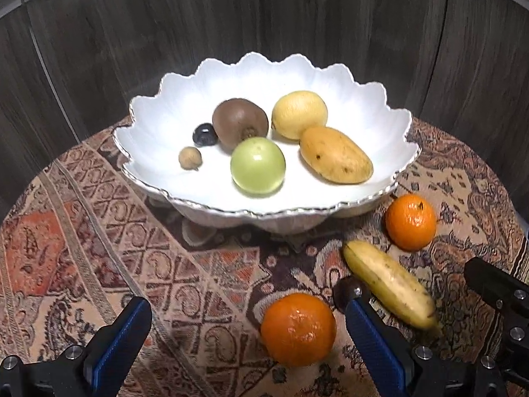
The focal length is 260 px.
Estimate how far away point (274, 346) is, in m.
0.137
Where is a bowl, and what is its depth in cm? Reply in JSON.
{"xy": [377, 115], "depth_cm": 23.8}
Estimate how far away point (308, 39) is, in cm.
39.5
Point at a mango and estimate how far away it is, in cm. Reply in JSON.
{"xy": [335, 155], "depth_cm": 21.0}
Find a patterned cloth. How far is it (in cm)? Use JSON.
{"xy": [176, 278], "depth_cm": 19.2}
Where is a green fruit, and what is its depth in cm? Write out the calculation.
Location: (258, 165)
Edges: (258, 137), (258, 197)
Apparent size = 197 - 137 = 60 px
Physical size ≈ 5.1 cm
Depth = focal length × physical size / apparent size = 260 × 5.1 / 60 = 22.1 cm
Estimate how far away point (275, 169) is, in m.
0.208
